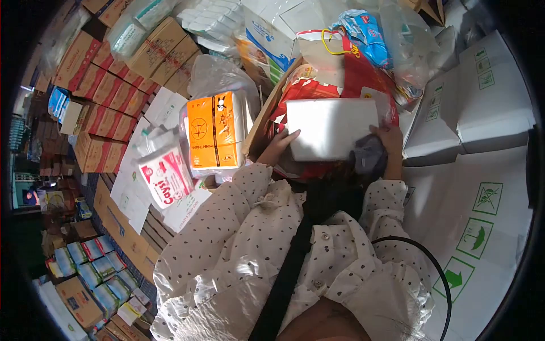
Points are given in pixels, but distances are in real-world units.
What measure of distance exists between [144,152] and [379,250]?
72.48 inches

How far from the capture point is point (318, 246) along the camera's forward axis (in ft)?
0.719

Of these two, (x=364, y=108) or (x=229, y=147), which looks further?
(x=229, y=147)

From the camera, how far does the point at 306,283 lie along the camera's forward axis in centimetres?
17.5

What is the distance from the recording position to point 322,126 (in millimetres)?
495

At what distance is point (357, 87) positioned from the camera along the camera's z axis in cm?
50.2

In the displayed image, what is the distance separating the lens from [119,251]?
4.889ft

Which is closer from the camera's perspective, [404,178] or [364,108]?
[404,178]

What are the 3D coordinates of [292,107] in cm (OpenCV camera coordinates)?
(5.4, -19.3, 52.0)

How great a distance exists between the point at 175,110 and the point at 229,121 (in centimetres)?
123.0

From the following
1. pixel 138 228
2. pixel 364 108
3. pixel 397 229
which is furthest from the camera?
pixel 138 228

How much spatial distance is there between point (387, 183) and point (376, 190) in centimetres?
3.2

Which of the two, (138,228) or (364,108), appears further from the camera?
(138,228)

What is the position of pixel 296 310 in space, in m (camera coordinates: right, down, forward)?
(0.023, 0.152, 0.141)

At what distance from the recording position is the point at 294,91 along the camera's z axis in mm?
642

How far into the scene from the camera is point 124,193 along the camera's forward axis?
58.09 inches

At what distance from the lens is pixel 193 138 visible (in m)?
0.646

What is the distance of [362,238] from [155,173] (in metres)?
0.804

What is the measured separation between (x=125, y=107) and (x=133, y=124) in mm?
263

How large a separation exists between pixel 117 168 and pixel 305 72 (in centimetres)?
224.1

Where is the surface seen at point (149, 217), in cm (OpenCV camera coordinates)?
(-133.8, 51.9, 145.3)

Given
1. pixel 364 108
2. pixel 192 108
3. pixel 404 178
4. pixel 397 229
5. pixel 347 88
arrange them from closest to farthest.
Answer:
pixel 397 229 < pixel 404 178 < pixel 364 108 < pixel 347 88 < pixel 192 108

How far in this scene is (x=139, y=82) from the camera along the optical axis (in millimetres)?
1264
